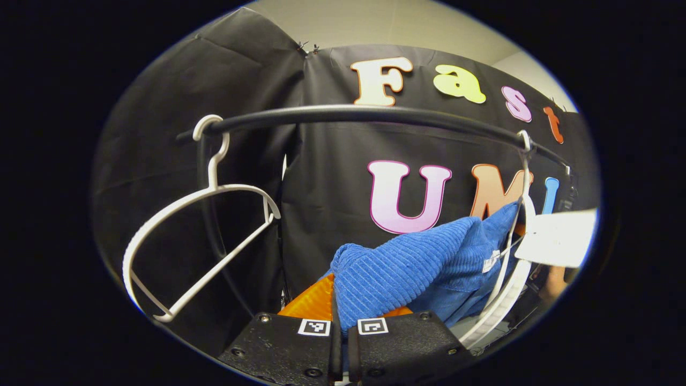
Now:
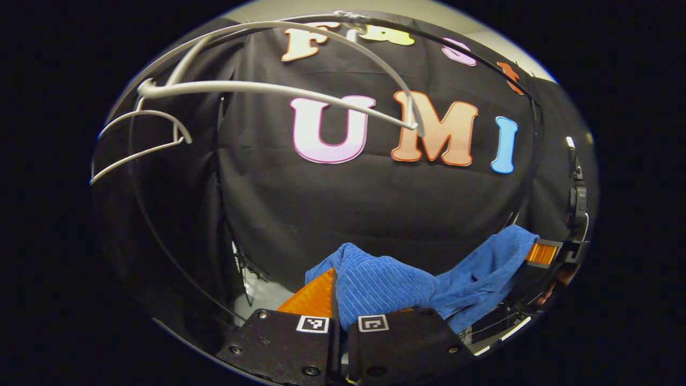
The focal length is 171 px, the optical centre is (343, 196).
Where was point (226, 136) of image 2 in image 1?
[293, 190]
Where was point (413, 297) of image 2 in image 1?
on the gripper
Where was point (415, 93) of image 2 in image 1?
[490, 166]
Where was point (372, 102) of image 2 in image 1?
[449, 174]
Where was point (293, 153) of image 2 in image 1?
[370, 222]
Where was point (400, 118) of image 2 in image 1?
[473, 194]
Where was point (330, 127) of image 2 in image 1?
[408, 199]
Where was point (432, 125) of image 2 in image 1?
[498, 198]
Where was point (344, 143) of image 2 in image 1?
[420, 216]
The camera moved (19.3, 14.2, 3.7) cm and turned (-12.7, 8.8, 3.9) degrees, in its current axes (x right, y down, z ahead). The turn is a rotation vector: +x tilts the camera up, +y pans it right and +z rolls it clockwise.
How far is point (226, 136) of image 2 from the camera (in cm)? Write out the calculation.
Match in image 1: (293, 190)
Lens distortion: too large to triangulate
Depth by eye ≈ 56.7 cm
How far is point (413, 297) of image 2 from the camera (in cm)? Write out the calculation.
Match in image 1: it moves with the camera, so can't triangulate
Depth by eye ≈ 8.5 cm
